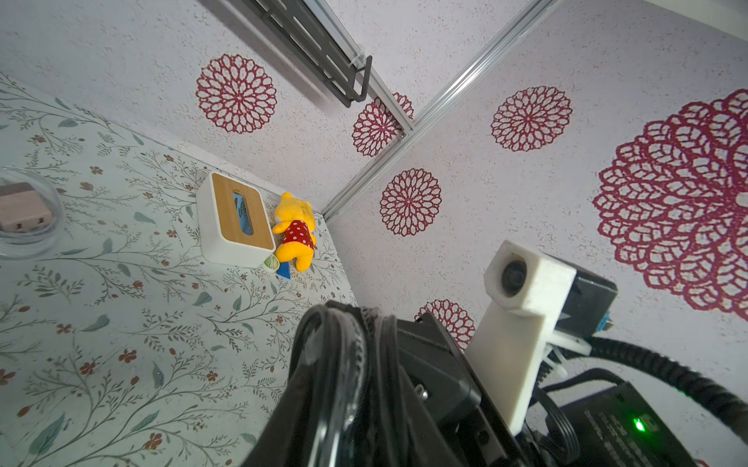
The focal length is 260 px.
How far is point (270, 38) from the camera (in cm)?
53.4
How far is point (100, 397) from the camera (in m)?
0.274
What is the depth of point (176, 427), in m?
0.307
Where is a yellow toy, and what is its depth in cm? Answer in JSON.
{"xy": [294, 216], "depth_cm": 67.4}
